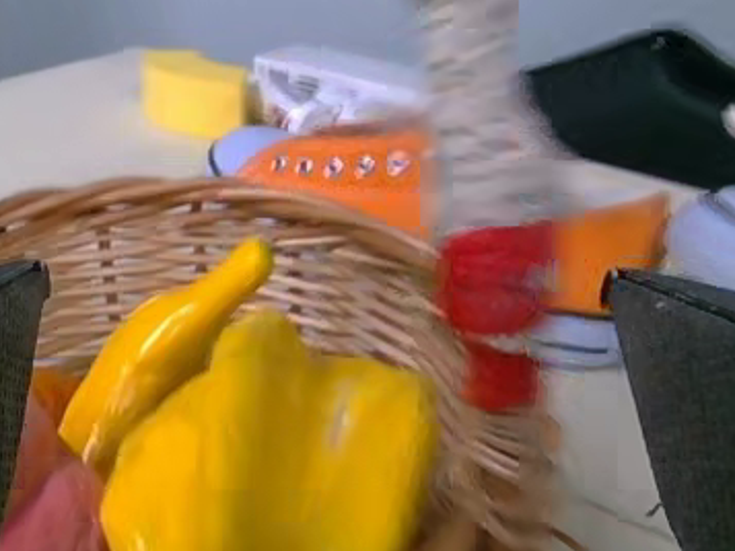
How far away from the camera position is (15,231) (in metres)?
0.25

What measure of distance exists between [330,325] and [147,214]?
73 mm

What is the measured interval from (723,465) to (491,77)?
0.07 meters

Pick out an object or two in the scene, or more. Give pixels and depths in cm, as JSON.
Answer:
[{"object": "yellow fruit", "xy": [268, 496], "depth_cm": 15.5}]

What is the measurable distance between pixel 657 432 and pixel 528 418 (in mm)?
68

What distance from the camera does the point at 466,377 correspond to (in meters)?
0.16

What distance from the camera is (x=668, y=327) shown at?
0.308 feet

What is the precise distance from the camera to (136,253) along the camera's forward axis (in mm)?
275

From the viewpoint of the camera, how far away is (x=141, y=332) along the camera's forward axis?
24.0 centimetres

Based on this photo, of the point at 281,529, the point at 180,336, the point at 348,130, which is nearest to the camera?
the point at 281,529

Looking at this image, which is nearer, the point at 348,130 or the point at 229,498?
the point at 229,498

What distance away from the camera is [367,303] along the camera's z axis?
259mm

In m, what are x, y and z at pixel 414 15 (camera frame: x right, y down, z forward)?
(0.007, -0.041, 0.129)

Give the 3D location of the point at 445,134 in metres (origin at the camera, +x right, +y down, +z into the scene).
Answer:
(0.012, -0.023, 0.133)

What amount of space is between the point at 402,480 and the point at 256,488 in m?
0.03

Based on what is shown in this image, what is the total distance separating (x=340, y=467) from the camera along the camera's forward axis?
0.17m

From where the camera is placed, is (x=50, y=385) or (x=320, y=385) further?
(x=50, y=385)

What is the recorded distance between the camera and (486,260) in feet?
0.47
